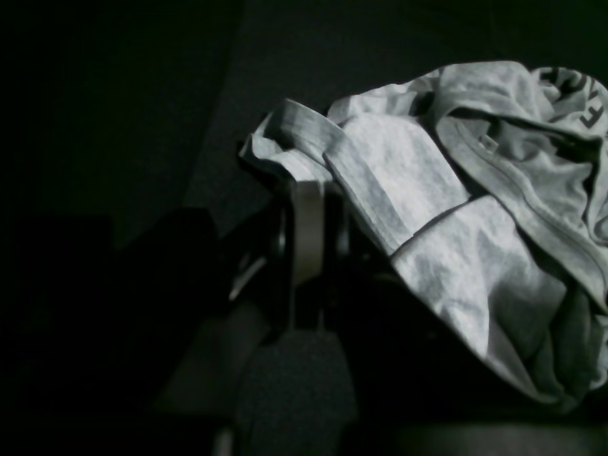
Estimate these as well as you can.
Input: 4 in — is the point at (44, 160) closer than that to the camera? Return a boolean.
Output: False
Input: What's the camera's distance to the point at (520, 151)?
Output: 246 mm.
